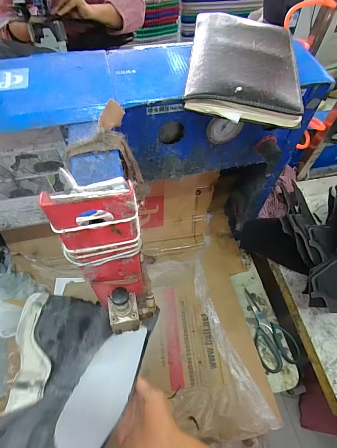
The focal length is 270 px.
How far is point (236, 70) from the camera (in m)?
0.356
